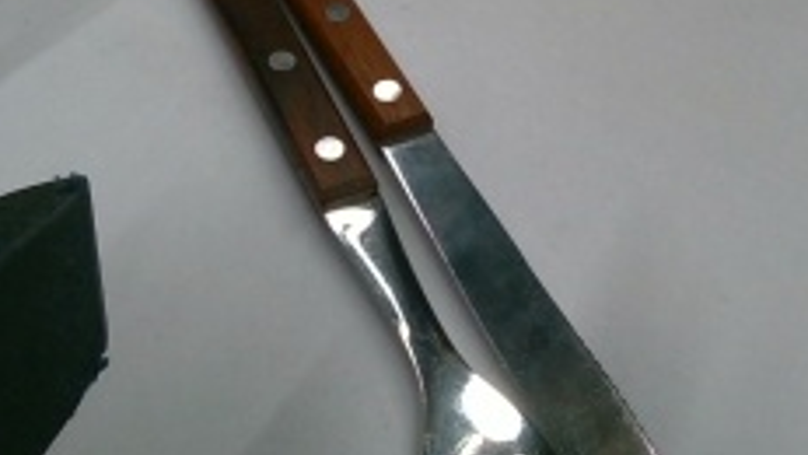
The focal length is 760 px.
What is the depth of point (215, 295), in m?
0.139
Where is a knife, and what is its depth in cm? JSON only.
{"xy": [578, 411], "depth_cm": 12.6}
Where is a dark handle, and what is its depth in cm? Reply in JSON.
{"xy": [327, 159], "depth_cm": 15.0}
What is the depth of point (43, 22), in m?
0.181
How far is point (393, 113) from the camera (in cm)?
15.9
